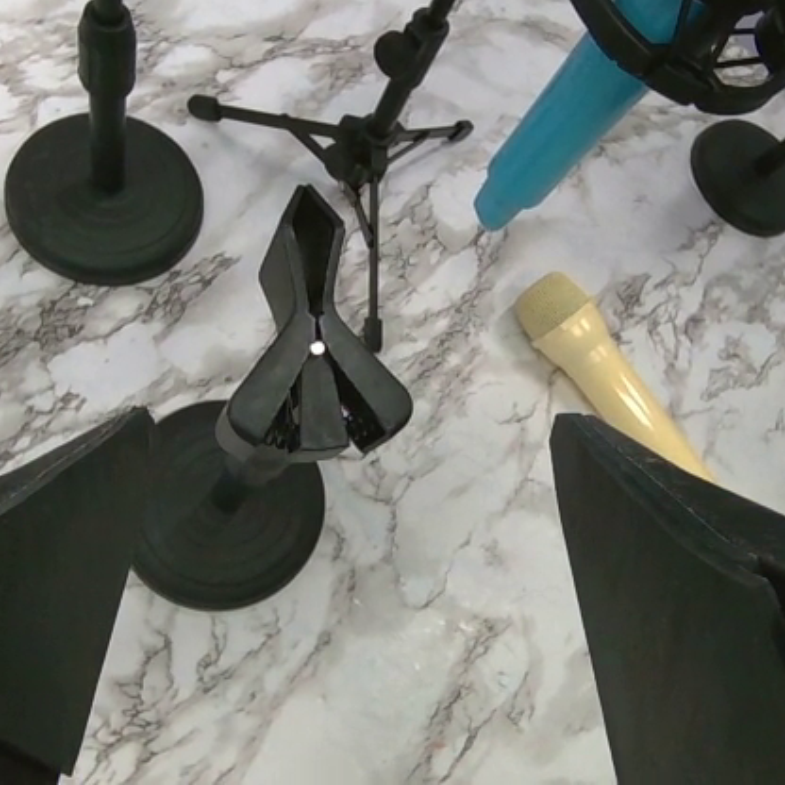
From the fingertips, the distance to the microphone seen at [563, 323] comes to 33 cm.
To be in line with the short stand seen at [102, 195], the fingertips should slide 16 cm left.
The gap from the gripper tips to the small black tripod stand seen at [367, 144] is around 31 cm.
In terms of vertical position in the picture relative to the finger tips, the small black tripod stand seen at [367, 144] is further up.
